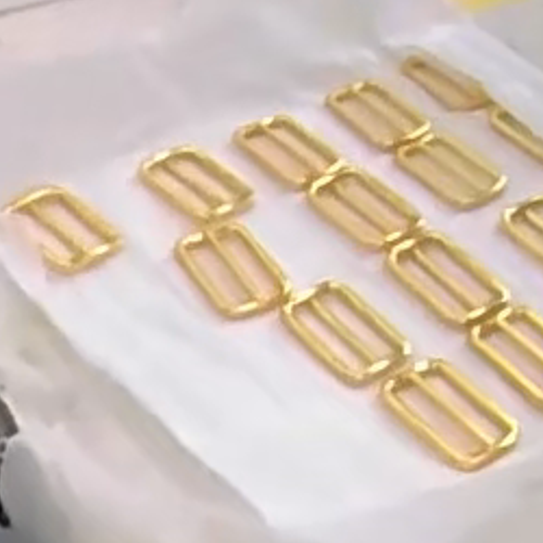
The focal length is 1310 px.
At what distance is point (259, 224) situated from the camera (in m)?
0.51

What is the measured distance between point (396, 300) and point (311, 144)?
8.8cm

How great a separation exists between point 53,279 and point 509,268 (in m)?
0.17

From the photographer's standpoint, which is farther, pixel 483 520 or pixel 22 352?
pixel 22 352

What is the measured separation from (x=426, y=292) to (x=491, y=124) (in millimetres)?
111

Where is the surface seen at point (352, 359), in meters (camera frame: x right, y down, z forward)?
(0.028, 0.030, 0.456)

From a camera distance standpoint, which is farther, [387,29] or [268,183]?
[387,29]

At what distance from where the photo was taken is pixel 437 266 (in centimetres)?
49.5

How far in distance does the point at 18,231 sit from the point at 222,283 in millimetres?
77

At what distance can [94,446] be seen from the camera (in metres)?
0.42

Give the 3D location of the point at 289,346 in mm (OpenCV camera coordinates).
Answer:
(6, 26, 459)

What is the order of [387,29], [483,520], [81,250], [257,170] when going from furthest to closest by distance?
[387,29] → [257,170] → [81,250] → [483,520]

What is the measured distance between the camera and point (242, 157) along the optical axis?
543 millimetres

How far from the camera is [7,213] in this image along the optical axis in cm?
48.5

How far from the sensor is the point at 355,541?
0.37 m

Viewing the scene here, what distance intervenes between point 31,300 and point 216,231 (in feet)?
0.26

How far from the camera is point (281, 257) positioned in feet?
1.62

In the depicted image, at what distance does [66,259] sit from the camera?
479mm

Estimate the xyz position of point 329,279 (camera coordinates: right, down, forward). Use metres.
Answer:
(0.021, 0.003, 0.488)

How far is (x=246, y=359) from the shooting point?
448 millimetres

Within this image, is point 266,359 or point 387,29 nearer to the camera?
point 266,359

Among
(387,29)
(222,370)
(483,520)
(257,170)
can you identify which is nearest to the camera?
(483,520)

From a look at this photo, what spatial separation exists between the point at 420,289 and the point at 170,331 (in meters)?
0.10
